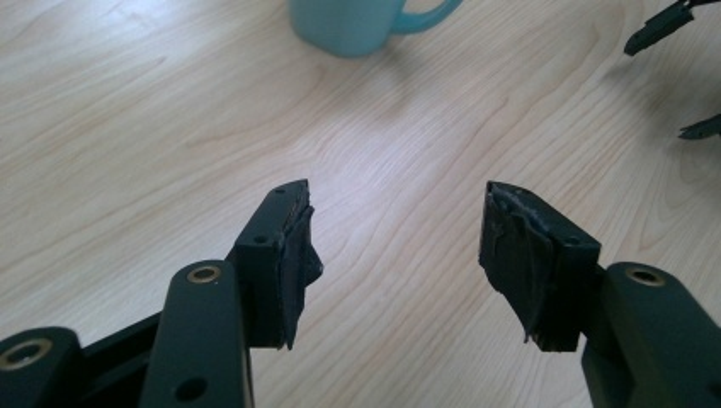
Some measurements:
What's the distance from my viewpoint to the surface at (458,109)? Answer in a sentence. The range from the camera to the surface at (458,109) is 9.6 inches.
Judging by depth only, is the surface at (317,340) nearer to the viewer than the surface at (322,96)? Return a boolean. true
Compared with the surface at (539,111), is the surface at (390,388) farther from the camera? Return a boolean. false
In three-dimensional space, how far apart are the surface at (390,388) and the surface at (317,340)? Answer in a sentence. The distance from the surface at (390,388) to the surface at (317,340) is 1.6 inches.
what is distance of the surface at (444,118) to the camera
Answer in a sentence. The z-distance from the camera to the surface at (444,118) is 9.4 inches.
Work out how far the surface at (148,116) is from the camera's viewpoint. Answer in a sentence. Measured from the camera, the surface at (148,116) is 7.8 inches away.
